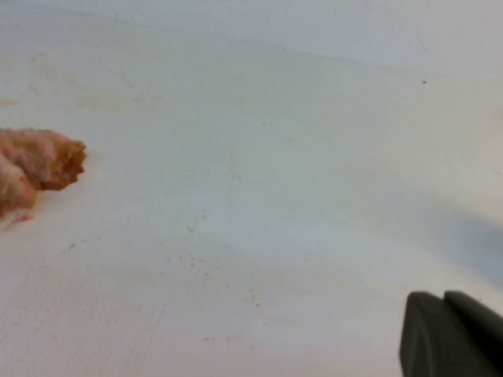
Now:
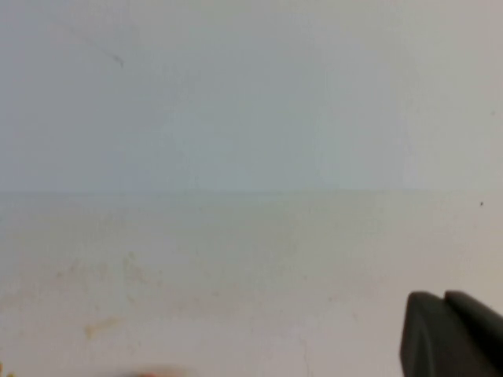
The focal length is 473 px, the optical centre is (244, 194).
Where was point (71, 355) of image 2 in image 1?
out of view
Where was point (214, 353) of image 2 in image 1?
[113, 130]
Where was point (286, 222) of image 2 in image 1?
[213, 50]
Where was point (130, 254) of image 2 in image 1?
[24, 46]
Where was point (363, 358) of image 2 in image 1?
[282, 153]
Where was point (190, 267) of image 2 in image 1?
[96, 65]
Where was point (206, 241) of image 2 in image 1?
[119, 49]
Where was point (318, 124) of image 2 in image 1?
out of view
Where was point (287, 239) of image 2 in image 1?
[212, 62]
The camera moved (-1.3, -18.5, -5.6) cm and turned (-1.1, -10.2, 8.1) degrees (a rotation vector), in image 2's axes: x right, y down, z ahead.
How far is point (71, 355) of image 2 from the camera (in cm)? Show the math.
In image 1: out of view, so can't triangulate
Depth ≈ 43.8 cm
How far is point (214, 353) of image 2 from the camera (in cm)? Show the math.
In image 1: (113, 130)
Lens distortion: small
With the camera's turn undone = (113, 130) rotated by (1.1, 10.2, -8.1) degrees = (192, 136)
Parallax in y = 136 - 353 = -217 px
Pixels from centre = 136 - 194 = -58 px
Depth = (focal length * move down - pixels from centre * move ahead) / parallax = (473 * (-18.5) - (-58) * (-5.6)) / (-217) = (-8750.5 - 324.8) / (-217) = -9075.3 / (-217) = 41.8 cm
